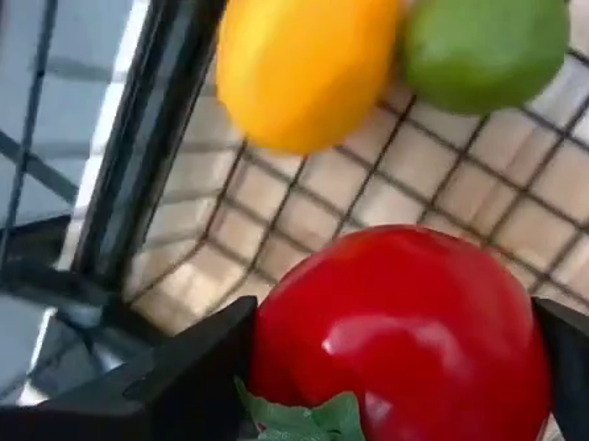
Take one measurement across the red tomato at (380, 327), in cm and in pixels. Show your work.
Real size ~ 6.2 cm
Edges: (283, 280), (550, 409)
Size in the image = sqrt((550 - 283)**2 + (409 - 280)**2) = 297 px
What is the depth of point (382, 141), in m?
0.182
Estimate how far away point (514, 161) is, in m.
0.171
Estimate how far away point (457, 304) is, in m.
0.080
